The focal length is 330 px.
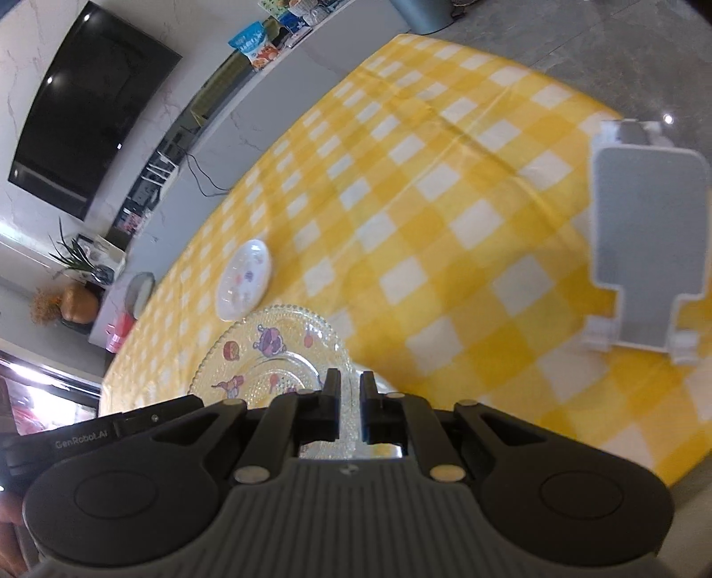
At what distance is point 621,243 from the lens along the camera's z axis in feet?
0.35

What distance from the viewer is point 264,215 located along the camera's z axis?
391 mm

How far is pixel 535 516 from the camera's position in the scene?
41 millimetres

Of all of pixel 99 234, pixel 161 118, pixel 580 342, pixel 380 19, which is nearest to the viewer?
pixel 580 342

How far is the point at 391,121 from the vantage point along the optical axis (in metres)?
0.30

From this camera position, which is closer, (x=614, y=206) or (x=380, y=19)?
(x=614, y=206)

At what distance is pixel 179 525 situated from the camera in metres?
0.04

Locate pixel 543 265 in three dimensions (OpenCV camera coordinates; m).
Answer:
(0.107, -0.019, 0.164)

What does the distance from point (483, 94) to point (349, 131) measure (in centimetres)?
16.1

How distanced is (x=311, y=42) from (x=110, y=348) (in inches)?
89.68

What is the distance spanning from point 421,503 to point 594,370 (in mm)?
133

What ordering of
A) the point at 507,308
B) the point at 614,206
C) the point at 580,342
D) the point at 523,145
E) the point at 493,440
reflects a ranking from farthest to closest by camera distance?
1. the point at 523,145
2. the point at 507,308
3. the point at 580,342
4. the point at 614,206
5. the point at 493,440

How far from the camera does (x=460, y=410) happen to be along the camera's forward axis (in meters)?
0.09

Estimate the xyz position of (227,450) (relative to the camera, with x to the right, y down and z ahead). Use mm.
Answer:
(-29, 36, 70)

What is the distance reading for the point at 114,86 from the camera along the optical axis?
3.574 feet

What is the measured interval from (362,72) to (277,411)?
0.47 meters

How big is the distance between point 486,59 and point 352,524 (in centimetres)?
37.1

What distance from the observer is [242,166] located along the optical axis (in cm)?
154.1

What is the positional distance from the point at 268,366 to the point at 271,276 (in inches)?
6.64

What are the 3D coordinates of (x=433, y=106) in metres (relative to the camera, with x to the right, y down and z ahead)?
(0.078, -0.183, 0.272)

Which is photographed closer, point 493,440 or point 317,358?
point 493,440

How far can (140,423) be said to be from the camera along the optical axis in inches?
5.93
